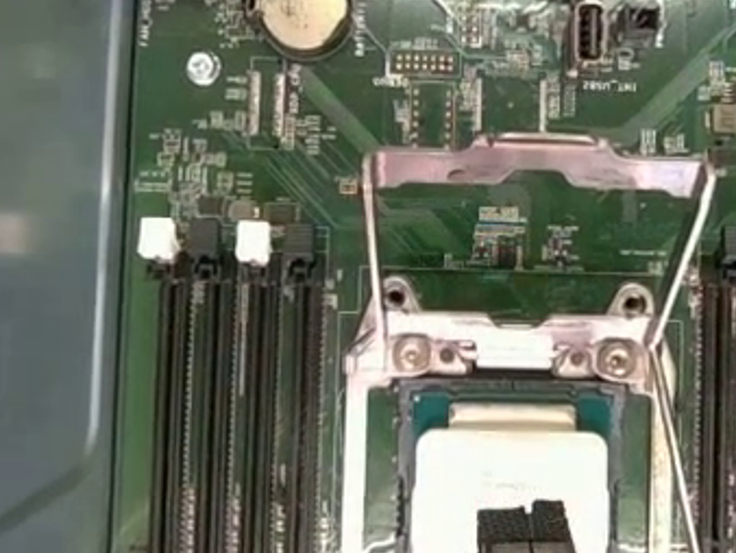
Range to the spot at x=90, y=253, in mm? 196 mm.
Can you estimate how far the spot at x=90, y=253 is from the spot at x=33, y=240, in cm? Close to 2.5 cm.
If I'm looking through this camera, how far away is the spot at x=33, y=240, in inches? The depth is 6.7 in.
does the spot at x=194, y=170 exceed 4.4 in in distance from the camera yes
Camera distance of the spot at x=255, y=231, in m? I'd say 0.186 m.
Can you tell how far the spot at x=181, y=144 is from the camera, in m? I'd estimate 0.206 m.
